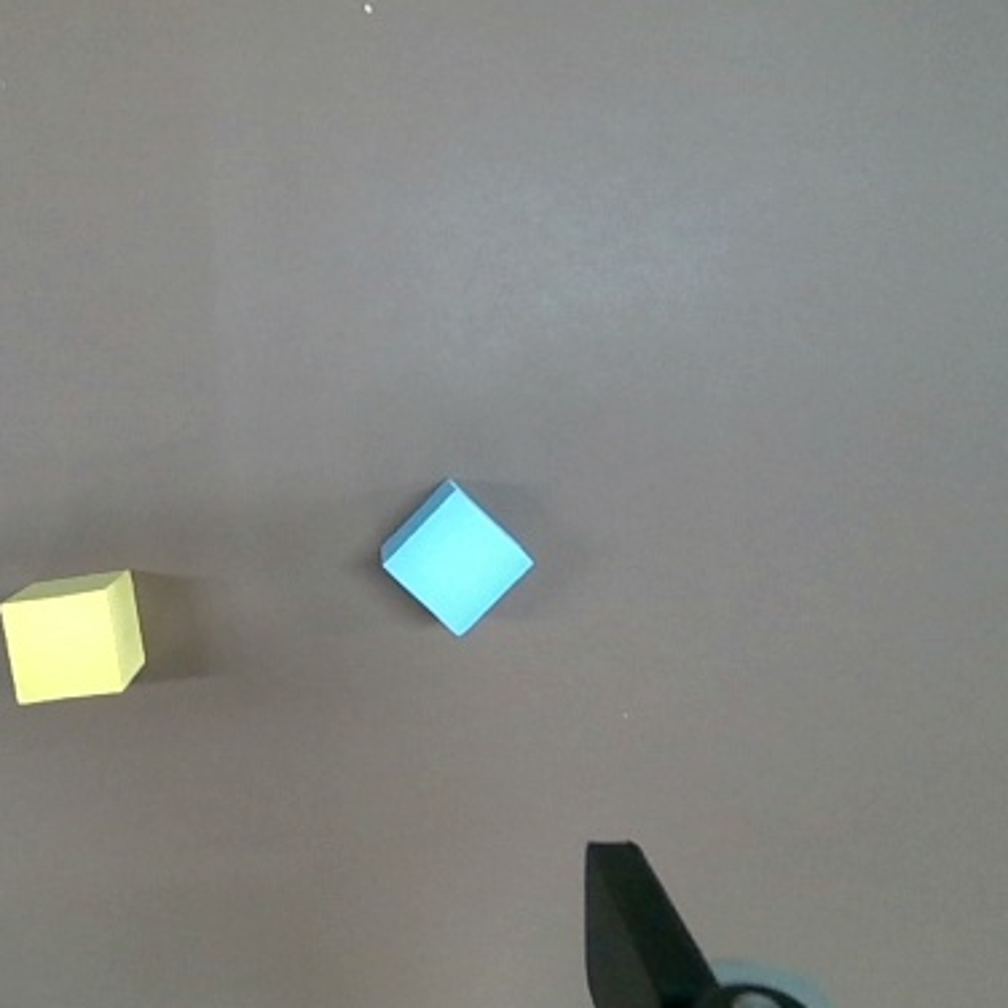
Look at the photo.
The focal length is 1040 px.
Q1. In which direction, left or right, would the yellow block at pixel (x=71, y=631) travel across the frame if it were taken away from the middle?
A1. left

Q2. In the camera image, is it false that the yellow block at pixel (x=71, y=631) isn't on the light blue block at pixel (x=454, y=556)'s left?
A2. yes

